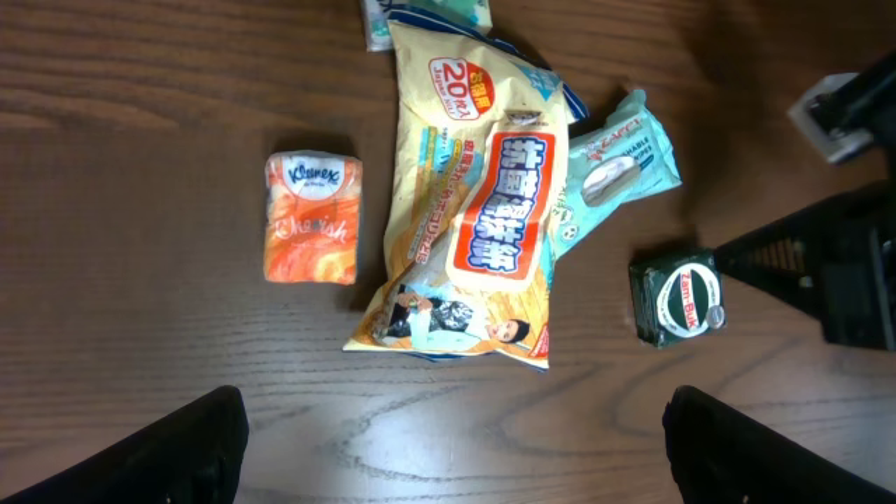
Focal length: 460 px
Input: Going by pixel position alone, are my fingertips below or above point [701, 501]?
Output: above
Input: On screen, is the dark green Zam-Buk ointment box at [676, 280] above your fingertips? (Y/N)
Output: Y
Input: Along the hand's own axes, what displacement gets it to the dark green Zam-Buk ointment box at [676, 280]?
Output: right 6.2 inches; down 3.4 inches; forward 8.2 inches
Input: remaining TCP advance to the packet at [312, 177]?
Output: approximately 6.9 inches
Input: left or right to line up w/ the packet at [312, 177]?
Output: left
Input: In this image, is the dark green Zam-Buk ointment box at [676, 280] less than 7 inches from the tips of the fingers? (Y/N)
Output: N
